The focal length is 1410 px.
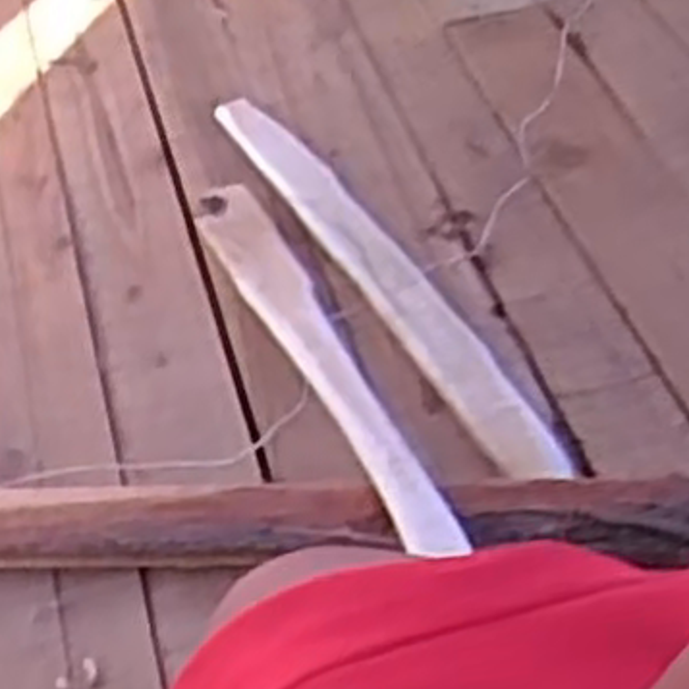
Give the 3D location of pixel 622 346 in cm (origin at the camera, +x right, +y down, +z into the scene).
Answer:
(18.5, 0.2, 94.4)

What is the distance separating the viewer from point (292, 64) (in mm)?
1235

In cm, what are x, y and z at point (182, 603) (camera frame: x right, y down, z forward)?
(-9.3, 14.8, 79.7)

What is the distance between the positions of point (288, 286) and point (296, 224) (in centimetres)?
10.4

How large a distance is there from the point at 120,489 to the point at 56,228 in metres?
0.309

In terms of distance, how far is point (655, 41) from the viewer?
1237 millimetres

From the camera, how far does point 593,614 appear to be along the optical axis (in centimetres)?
56.0

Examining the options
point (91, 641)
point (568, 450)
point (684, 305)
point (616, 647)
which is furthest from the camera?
point (684, 305)

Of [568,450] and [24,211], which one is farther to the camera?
[24,211]

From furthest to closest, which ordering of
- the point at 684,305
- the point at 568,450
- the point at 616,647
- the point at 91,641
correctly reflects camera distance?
the point at 684,305 → the point at 568,450 → the point at 91,641 → the point at 616,647

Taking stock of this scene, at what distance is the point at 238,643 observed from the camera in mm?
589

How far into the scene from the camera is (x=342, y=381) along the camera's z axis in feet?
2.876

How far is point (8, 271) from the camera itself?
104.5 cm

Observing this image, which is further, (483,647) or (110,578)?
(110,578)

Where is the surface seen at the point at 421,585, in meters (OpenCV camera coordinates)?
(0.032, 0.099, 0.575)

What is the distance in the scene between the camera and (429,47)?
4.113ft

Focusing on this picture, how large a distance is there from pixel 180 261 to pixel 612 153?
346 millimetres

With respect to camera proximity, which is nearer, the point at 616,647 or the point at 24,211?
the point at 616,647

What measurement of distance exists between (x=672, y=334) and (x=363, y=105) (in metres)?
0.366

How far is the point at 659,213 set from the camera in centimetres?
105.6

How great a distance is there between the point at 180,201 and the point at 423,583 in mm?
587

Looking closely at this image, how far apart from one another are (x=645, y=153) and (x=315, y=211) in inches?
10.31

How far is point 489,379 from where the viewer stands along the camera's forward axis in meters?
0.913
